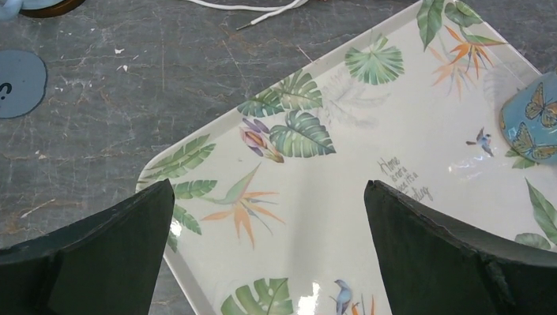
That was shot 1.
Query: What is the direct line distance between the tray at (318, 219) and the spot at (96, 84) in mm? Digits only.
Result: 283
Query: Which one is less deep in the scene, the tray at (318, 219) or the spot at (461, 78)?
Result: tray at (318, 219)
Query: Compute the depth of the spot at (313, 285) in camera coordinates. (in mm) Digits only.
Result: 315
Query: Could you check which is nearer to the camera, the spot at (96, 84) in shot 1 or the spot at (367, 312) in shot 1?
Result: spot at (367, 312) in shot 1
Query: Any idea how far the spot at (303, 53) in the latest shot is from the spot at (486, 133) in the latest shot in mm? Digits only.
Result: 221
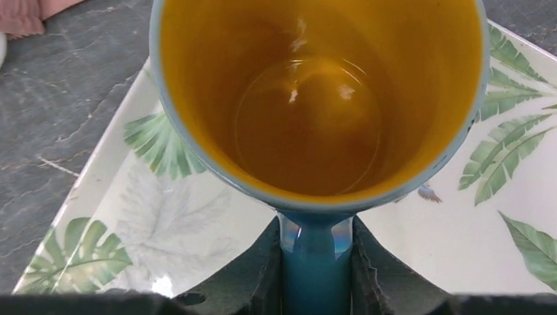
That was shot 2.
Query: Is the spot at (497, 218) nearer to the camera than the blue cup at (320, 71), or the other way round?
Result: blue cup at (320, 71)
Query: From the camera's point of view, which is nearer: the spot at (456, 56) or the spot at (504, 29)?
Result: spot at (456, 56)
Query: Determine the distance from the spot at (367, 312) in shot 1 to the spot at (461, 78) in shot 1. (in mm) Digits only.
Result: 282
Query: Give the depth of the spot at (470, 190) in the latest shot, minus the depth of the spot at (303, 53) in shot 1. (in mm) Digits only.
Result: -160
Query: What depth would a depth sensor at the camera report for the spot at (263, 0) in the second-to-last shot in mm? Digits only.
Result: 420
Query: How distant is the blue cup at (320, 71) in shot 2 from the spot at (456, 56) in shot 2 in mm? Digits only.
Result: 53
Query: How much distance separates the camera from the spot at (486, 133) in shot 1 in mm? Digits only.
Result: 375
